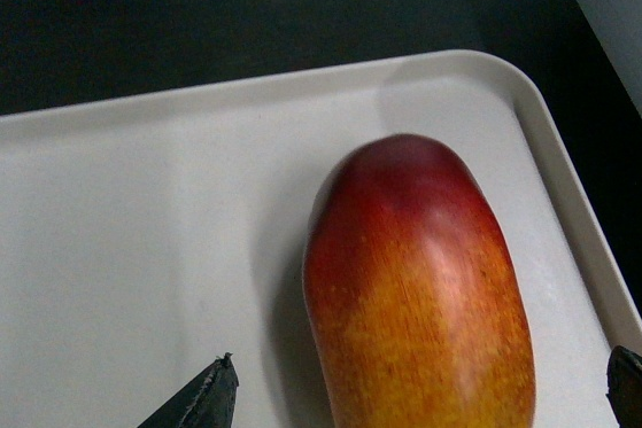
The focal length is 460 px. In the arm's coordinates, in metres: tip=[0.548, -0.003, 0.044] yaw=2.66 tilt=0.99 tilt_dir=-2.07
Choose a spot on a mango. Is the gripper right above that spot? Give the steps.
Mango: pixel (418, 317)
Going straight down, the gripper lands at: (417, 370)
Gap right in the picture ≈ 0.001 m
Gap up in the picture ≈ 0.012 m
Picture right, in the arm's axes = (cos(yaw), sin(yaw)) = (cos(2.66), sin(2.66)) = (-0.886, 0.463)
Picture up, in the arm's axes = (-sin(yaw), cos(yaw)) = (-0.463, -0.886)
Move = gap right * picture right + gap up * picture up = 0.001 * (-0.886, 0.463) + 0.012 * (-0.463, -0.886) = (-0.006, -0.010) m
Goal = tip + move = (0.548, -0.003) + (-0.006, -0.010) = (0.542, -0.013) m
Distance to move = sqrt((-0.006)^2 + (-0.010)^2) = 0.012 m
Lined up (within 0.02 m)? 0.012 < 0.02, so yes
